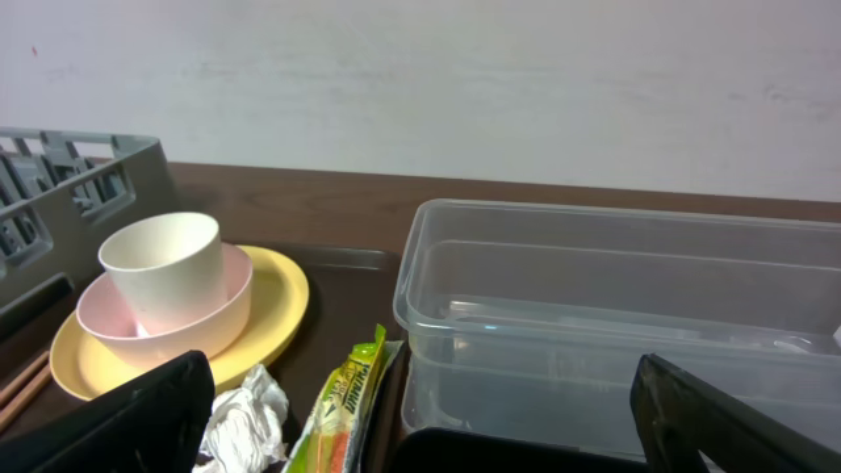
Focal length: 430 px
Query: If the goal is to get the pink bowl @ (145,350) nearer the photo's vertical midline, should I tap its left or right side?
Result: left
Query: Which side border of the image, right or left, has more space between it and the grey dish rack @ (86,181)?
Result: right
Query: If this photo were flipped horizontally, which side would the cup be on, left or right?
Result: right
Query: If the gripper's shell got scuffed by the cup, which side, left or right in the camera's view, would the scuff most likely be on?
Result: left
